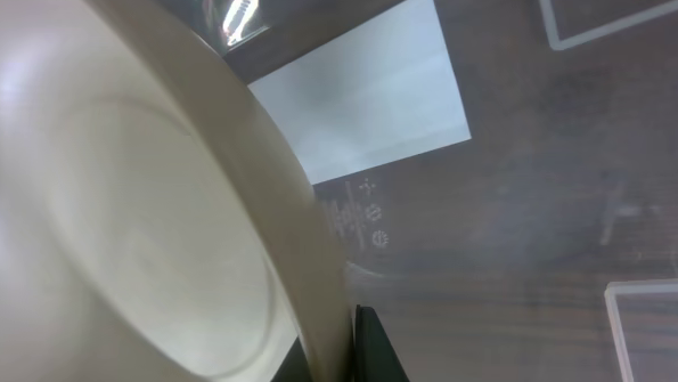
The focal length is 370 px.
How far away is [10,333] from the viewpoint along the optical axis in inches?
5.75

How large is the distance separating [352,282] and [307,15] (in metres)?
0.157

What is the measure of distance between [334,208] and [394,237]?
0.040 m

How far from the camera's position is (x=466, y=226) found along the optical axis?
0.186 meters

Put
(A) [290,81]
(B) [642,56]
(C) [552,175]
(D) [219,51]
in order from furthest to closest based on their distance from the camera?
(D) [219,51], (A) [290,81], (C) [552,175], (B) [642,56]

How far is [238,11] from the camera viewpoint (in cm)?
22.8

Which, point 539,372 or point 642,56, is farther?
point 539,372

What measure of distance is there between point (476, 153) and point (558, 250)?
0.187ft

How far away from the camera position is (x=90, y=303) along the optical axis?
0.144 meters

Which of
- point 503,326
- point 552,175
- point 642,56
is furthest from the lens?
point 503,326

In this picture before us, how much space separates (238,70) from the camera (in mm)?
237

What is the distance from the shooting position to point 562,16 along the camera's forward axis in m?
0.149

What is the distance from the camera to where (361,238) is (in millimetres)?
218

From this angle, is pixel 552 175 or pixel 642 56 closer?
pixel 642 56

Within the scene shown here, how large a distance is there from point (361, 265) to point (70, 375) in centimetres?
14.7

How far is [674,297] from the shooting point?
0.151 m

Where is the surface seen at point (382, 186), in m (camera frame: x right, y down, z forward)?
(0.024, -0.002, 0.204)

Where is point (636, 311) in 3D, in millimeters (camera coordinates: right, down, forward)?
(127, 52, 158)

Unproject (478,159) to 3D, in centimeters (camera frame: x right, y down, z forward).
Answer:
(6.6, -1.5, 17.7)

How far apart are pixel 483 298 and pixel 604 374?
59mm

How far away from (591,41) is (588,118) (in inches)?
1.17

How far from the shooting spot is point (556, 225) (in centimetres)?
16.6
